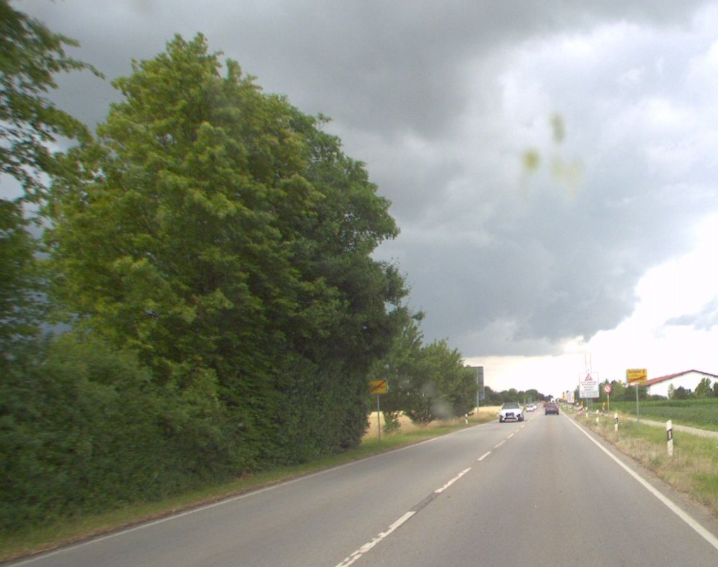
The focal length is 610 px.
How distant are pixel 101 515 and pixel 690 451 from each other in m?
13.2

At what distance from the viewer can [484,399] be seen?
209ft

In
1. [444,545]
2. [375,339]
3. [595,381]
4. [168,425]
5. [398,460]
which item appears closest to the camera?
[444,545]

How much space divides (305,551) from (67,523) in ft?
16.7

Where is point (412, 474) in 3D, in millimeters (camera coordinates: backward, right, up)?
(-13789, 1183, -4271)

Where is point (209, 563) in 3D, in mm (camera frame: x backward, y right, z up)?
(-6479, -1463, -2797)

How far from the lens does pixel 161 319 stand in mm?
15388

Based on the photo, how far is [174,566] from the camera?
21.4 feet

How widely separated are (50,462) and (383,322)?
1232cm

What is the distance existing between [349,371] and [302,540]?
52.6ft

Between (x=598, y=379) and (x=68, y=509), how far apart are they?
176 ft

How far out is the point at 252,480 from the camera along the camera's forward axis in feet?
49.3

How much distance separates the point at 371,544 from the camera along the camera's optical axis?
653 cm

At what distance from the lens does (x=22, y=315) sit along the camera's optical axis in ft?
35.0

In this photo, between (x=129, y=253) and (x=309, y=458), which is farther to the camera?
(x=309, y=458)

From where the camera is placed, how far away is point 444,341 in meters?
45.1

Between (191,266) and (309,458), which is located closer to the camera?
(191,266)

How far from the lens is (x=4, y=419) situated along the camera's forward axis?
382 inches

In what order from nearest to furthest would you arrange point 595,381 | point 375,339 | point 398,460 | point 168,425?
point 168,425 → point 398,460 → point 375,339 → point 595,381

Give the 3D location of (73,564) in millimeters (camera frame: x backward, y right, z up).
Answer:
(-7289, -2940, -3012)

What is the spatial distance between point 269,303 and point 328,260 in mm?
2691

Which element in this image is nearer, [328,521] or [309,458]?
[328,521]

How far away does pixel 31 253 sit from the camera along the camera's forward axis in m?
9.92
